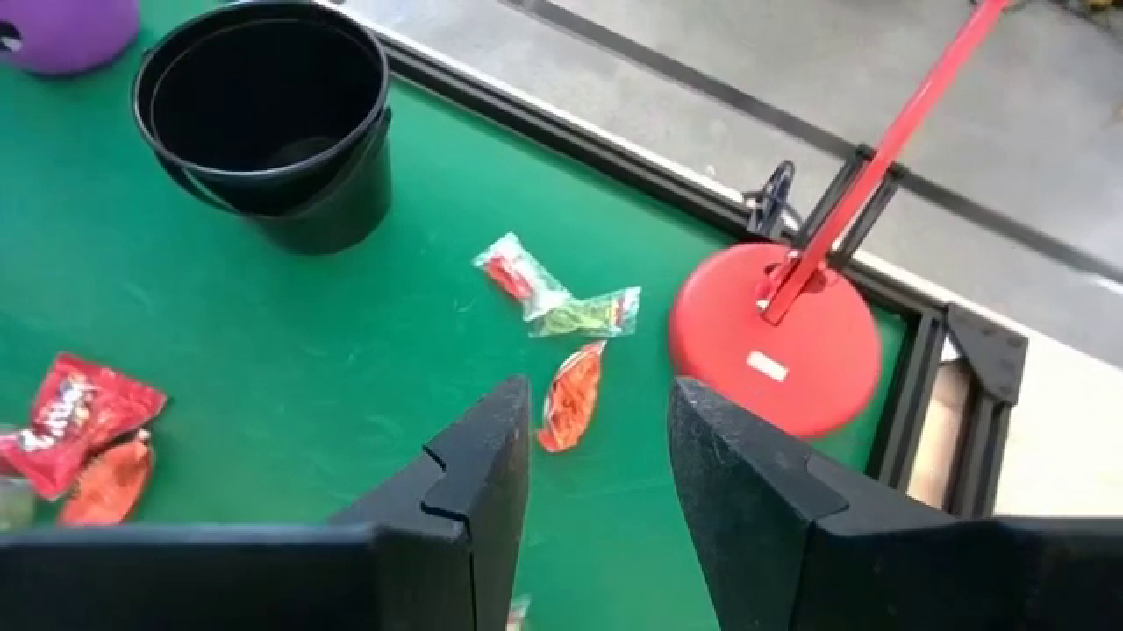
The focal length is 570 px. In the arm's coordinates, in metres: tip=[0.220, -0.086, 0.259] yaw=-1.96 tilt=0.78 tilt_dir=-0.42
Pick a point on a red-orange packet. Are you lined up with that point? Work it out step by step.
Red-orange packet: at (571, 397)
Going straight down, the gripper lands at: (563, 517)
Offset right in the image ≈ 0.004 m
Offset up in the image ≈ 0.073 m
Image right, in the arm's axes = (cos(yaw), sin(yaw)) = (cos(-1.96), sin(-1.96)) = (-0.379, -0.925)
Image up, in the arm's axes = (-sin(yaw), cos(yaw)) = (0.925, -0.379)
Move = offset right * image right + offset up * image up = 0.004 * (-0.379, -0.925) + 0.073 * (0.925, -0.379) = (0.066, -0.031) m
Target = tip + move = (0.220, -0.086) + (0.066, -0.031) = (0.286, -0.117) m
Distance to move = sqrt(0.066^2 + (-0.031)^2) = 0.073 m
Lined up (within 0.02 m)? 0.073 >= 0.02, so no
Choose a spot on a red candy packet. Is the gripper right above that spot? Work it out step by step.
Red candy packet: at (95, 404)
Going straight down, the gripper lands at: (563, 517)
Offset right in the image ≈ -0.294 m
Offset up in the image ≈ 0.063 m
Image right, in the arm's axes = (cos(yaw), sin(yaw)) = (cos(-1.96), sin(-1.96)) = (-0.379, -0.925)
Image up, in the arm's axes = (-sin(yaw), cos(yaw)) = (0.925, -0.379)
Move = offset right * image right + offset up * image up = -0.294 * (-0.379, -0.925) + 0.063 * (0.925, -0.379) = (0.170, 0.248) m
Target = tip + move = (0.220, -0.086) + (0.170, 0.248) = (0.390, 0.162) m
Distance to move = sqrt(0.170^2 + 0.248^2) = 0.301 m
Lined up (within 0.02 m)? 0.301 >= 0.02, so no
